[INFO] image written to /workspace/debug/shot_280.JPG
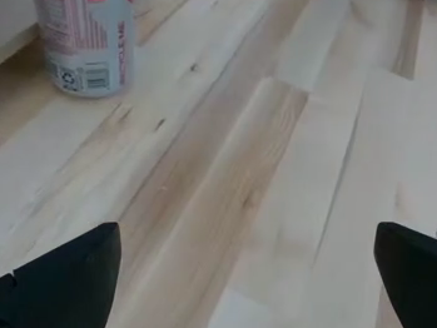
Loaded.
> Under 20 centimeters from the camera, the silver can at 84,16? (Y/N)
N
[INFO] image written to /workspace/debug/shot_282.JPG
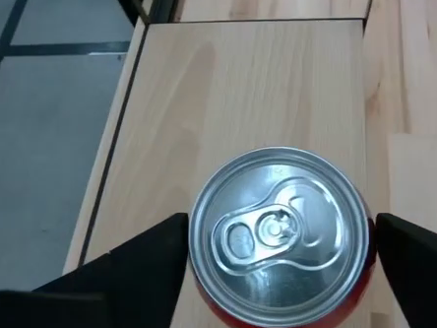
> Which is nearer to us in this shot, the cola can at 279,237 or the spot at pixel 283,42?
the cola can at 279,237
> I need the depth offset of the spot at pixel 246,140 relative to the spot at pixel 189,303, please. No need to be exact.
about 4 centimeters
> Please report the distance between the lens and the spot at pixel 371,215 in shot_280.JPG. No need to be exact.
about 29 centimeters
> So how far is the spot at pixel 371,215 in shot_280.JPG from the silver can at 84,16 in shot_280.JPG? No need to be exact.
about 24 centimeters
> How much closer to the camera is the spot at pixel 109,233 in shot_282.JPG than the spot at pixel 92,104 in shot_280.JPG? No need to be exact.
6 centimeters
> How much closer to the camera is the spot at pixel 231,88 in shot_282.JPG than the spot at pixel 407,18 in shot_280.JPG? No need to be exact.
21 centimeters
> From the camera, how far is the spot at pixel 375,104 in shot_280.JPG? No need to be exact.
about 37 centimeters
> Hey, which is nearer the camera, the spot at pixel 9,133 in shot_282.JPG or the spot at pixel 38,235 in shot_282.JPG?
the spot at pixel 38,235 in shot_282.JPG
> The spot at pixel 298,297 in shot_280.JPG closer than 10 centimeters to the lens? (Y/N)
N
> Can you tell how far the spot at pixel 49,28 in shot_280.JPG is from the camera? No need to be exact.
about 27 centimeters
